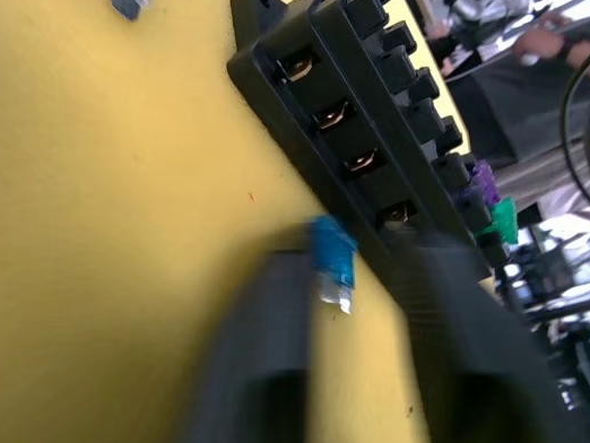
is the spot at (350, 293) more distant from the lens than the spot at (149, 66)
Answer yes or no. yes
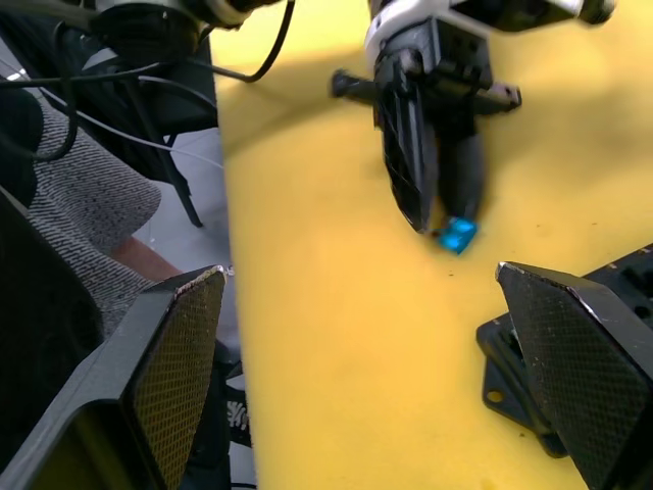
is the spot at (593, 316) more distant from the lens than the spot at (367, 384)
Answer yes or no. no
